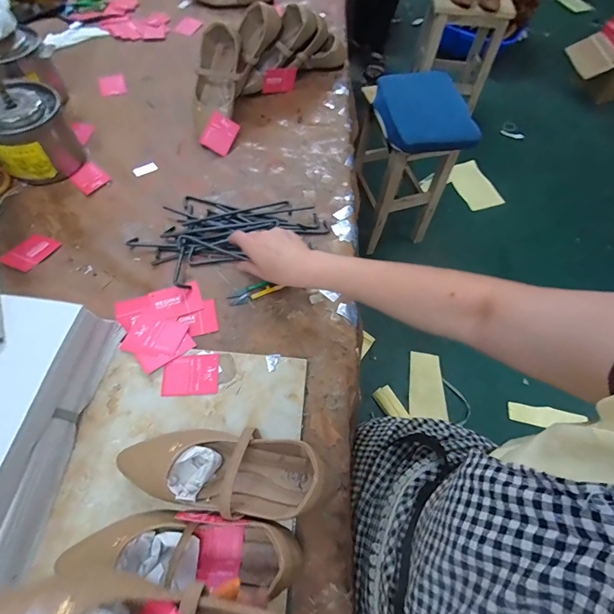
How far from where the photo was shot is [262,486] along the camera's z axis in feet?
1.356

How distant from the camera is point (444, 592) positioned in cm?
25.9

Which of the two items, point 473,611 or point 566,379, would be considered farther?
point 566,379

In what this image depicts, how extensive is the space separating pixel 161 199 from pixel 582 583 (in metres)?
0.720

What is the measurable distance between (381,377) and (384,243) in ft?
1.932

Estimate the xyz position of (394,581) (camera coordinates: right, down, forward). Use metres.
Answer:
(0.092, 0.287, 0.378)

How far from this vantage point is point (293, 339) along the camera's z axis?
52.2 cm

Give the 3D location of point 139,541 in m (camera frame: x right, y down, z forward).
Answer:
(-0.173, 0.242, 0.373)

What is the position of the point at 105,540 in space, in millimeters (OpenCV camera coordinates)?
(-208, 240, 372)

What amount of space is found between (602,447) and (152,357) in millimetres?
478

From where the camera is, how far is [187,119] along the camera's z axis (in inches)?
30.81

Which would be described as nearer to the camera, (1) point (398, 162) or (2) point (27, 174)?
(2) point (27, 174)

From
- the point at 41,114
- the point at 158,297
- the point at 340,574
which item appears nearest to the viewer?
the point at 340,574

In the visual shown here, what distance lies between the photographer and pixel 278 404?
471 mm

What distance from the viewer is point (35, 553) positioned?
1.256 ft

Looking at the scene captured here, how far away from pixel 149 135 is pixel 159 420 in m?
0.601

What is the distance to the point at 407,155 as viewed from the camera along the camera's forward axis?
107.0 centimetres

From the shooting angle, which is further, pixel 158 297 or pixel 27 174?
pixel 27 174

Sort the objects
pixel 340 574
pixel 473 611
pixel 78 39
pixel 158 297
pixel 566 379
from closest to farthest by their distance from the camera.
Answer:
pixel 473 611 → pixel 566 379 → pixel 340 574 → pixel 158 297 → pixel 78 39

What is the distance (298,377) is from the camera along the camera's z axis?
0.487 m

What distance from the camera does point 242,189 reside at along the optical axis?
0.691m

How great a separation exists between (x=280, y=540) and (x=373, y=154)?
1.313 metres

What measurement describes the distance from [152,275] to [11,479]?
0.310 m
